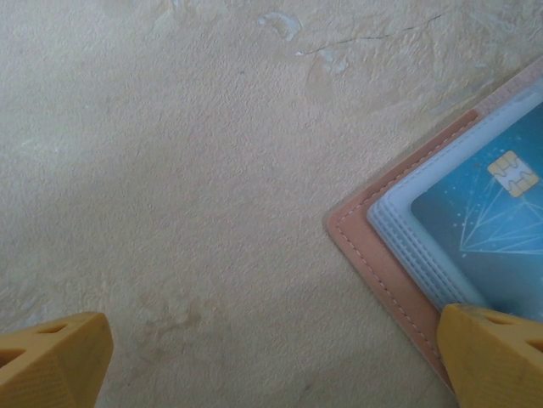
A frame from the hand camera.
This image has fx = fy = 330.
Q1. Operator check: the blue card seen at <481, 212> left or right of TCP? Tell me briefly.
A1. Right, I think.

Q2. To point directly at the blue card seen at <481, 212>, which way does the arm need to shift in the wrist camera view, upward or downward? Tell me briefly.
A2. That's a move up.

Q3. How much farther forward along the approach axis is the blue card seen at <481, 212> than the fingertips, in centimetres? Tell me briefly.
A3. Around 1.0 centimeters to go.

